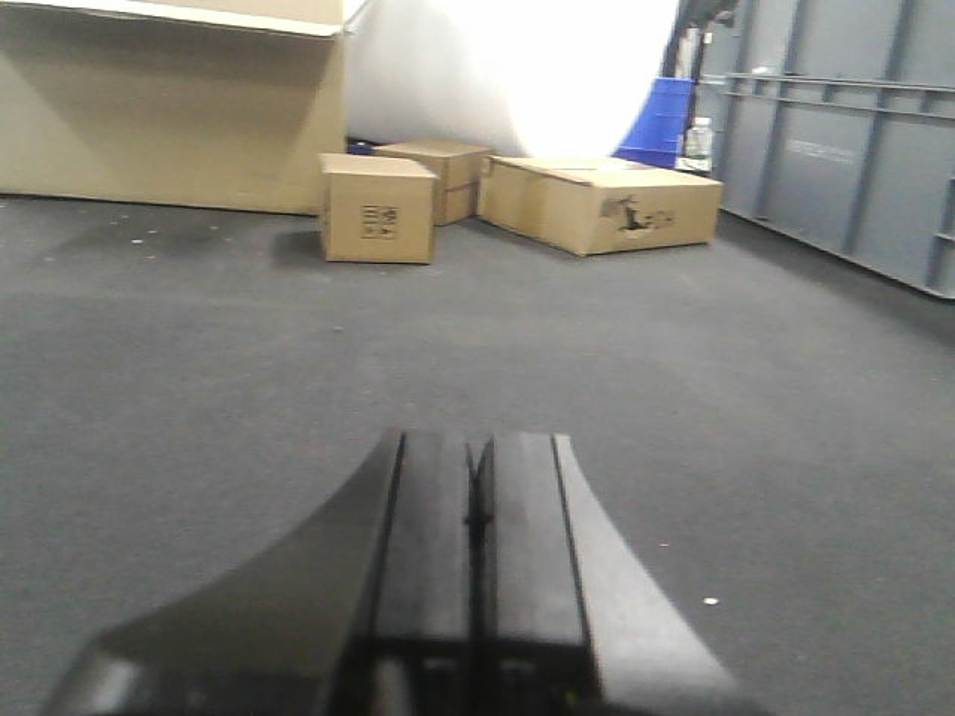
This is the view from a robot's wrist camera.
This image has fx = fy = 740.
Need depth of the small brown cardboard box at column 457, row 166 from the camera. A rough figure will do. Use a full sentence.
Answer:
The z-distance from the camera to the small brown cardboard box at column 457, row 166 is 0.99 metres.
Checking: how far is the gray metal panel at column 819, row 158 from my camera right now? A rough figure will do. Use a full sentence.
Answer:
The estimated depth of the gray metal panel at column 819, row 158 from the camera is 1.02 metres.
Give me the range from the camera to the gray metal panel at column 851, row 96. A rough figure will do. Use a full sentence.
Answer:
Along the camera's viewing axis, the gray metal panel at column 851, row 96 is 0.95 metres out.
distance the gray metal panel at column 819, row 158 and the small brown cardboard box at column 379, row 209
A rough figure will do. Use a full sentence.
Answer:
Taking depth into account, the gray metal panel at column 819, row 158 and the small brown cardboard box at column 379, row 209 are 0.64 metres apart.
